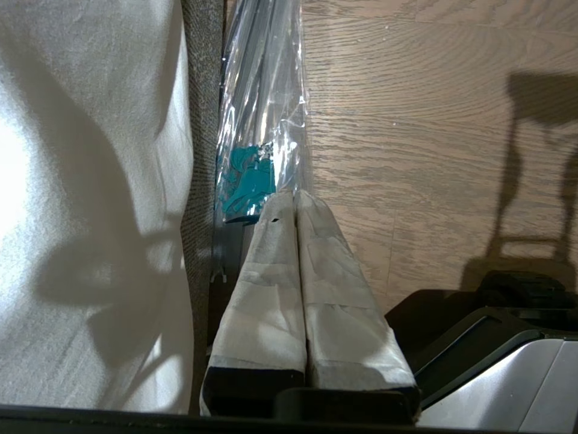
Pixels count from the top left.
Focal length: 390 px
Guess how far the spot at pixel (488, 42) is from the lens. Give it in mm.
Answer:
558mm or so.
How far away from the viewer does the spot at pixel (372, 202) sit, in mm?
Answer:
Close to 581mm.
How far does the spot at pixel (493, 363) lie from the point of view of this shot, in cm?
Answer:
Somewhere near 36.5cm.
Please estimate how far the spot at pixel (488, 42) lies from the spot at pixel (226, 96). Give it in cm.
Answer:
It's about 36.9cm.
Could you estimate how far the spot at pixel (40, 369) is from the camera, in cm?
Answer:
10.5cm, roughly.
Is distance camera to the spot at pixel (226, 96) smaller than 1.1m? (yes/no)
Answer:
yes
